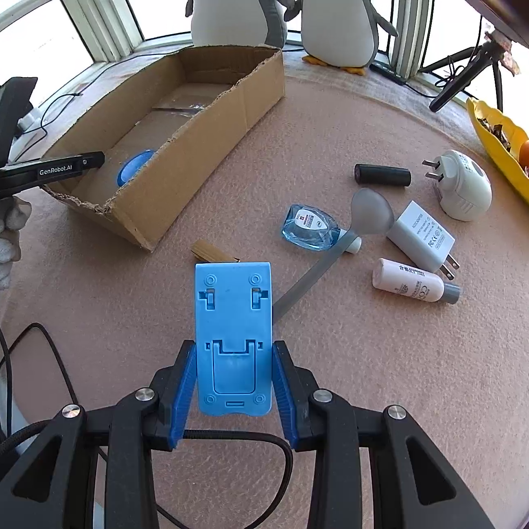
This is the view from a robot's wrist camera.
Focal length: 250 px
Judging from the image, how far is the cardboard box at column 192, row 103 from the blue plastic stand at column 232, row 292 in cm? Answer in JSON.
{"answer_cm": 26.6}
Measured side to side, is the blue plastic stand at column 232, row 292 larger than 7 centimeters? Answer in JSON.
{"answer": false}
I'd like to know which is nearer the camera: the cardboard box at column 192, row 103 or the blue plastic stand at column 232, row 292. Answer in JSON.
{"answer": "blue plastic stand"}
